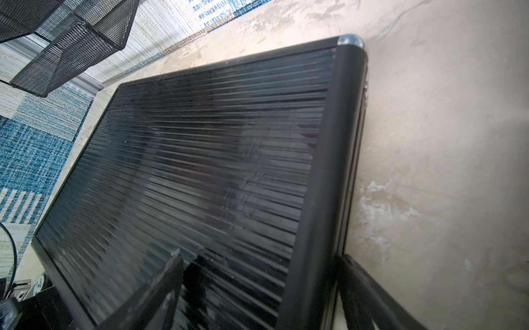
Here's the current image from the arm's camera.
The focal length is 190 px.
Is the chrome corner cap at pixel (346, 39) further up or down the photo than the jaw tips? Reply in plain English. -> The chrome corner cap at pixel (346, 39) is further up in the photo.
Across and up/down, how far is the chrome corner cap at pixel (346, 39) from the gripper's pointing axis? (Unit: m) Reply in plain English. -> Go 0.051 m right and 0.100 m up.
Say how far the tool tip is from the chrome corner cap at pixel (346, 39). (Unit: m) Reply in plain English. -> roughly 0.133 m
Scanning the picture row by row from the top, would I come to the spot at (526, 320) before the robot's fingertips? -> No.
